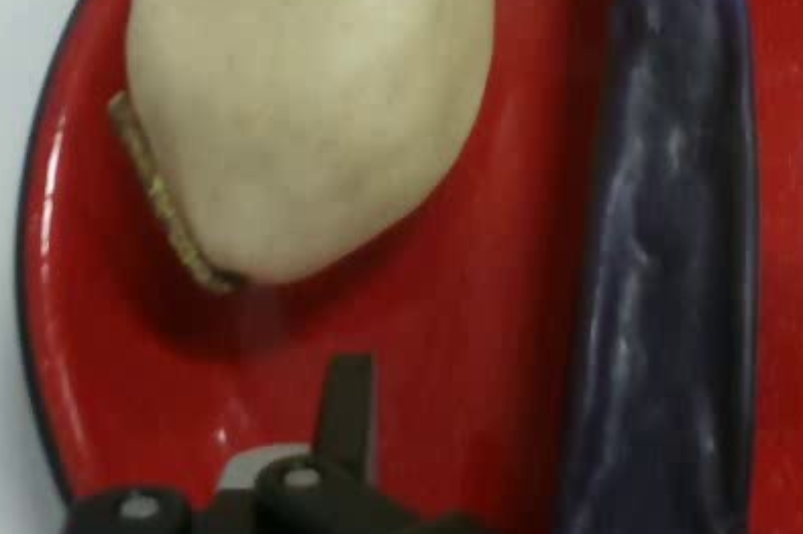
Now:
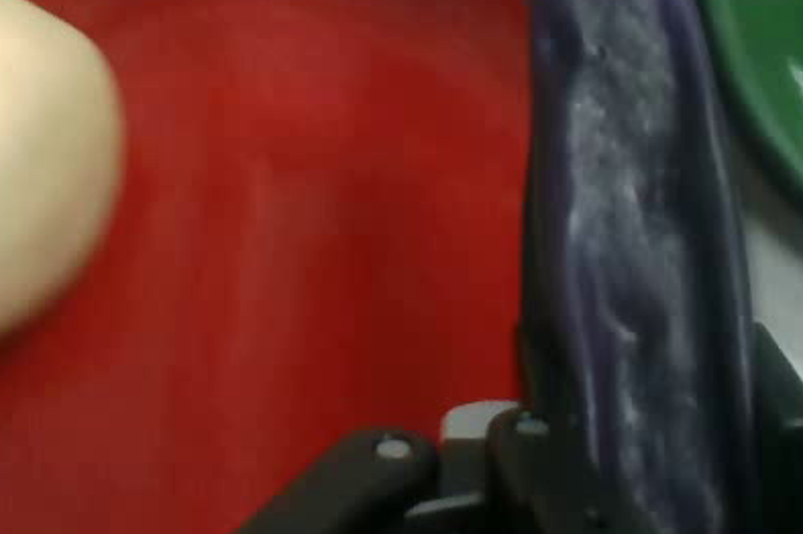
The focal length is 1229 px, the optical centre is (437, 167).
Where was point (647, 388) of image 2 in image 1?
moved
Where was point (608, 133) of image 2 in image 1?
moved
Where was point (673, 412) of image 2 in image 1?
moved
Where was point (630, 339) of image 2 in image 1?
moved
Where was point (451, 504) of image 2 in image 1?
moved
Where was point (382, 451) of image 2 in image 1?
on the gripper
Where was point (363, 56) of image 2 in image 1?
out of view
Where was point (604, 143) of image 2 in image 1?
moved
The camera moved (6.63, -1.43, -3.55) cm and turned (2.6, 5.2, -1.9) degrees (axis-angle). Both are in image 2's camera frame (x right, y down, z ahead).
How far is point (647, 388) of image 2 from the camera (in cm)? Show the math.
Same point in image 1: it moved, so can't triangulate
Depth by eye ≈ 15.5 cm
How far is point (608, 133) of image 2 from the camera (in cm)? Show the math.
Same point in image 1: it moved, so can't triangulate
Depth by eye ≈ 16.8 cm
